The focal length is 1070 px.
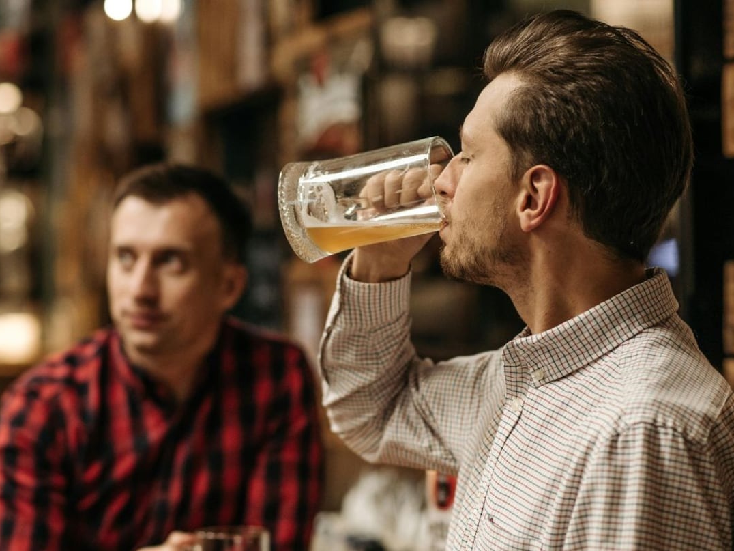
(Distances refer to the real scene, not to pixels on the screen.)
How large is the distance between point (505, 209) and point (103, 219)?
15.4 feet

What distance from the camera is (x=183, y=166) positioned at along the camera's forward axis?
2.33 m

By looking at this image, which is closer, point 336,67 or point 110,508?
point 110,508

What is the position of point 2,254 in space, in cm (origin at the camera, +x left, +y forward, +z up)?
(242, 708, 14)

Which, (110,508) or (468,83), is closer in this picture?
(110,508)

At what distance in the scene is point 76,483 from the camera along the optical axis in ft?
6.85

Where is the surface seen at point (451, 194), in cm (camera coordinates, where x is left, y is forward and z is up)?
(-10, 132, 10)

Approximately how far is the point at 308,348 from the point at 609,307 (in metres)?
2.59

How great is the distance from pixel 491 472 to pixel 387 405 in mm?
422

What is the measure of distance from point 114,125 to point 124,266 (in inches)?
149

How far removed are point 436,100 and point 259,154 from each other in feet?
6.28

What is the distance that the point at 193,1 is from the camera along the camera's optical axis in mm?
4834

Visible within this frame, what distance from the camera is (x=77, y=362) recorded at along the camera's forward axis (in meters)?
2.22

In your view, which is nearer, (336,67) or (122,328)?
(122,328)

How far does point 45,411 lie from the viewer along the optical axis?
2.09 meters

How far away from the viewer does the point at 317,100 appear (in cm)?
350

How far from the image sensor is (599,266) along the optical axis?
4.03 ft

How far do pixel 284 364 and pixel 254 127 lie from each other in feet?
8.45

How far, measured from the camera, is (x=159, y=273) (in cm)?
218

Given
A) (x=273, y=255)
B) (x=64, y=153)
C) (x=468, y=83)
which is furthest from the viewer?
(x=64, y=153)

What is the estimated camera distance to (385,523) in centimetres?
249

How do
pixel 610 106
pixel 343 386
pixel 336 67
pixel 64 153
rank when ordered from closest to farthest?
1. pixel 610 106
2. pixel 343 386
3. pixel 336 67
4. pixel 64 153

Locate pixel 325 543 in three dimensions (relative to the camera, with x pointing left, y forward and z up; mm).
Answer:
(99, 2527, -634)
